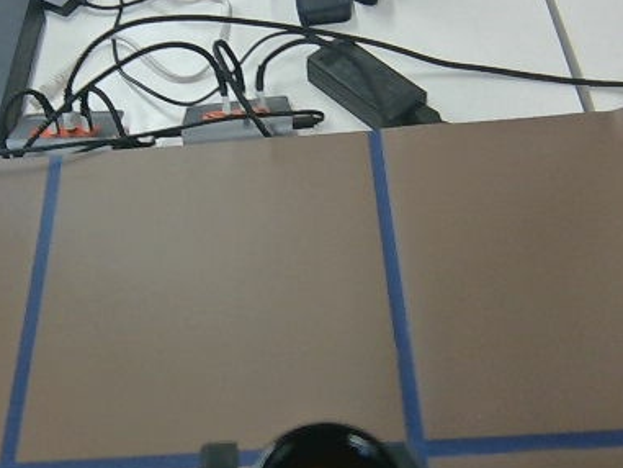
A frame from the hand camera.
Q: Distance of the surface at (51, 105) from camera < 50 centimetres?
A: No.
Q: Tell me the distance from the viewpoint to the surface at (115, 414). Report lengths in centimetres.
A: 45.9 centimetres.
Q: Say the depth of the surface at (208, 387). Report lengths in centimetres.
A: 46.7 centimetres.
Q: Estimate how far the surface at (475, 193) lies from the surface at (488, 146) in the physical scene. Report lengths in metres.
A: 0.044 metres.
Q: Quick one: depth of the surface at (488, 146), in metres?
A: 0.559 metres.
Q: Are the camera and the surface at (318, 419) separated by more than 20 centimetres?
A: Yes.
